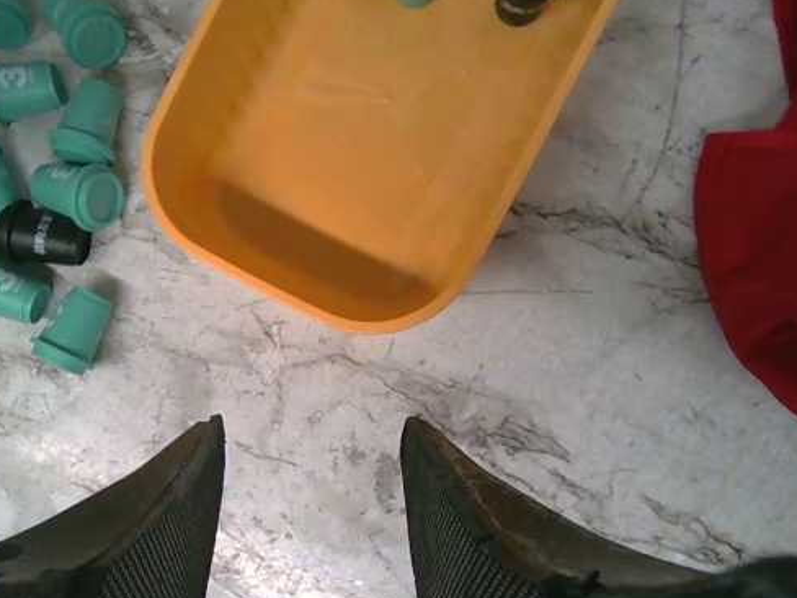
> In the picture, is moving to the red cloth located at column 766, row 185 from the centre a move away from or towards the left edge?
away from
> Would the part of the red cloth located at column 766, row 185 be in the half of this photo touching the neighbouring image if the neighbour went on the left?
no
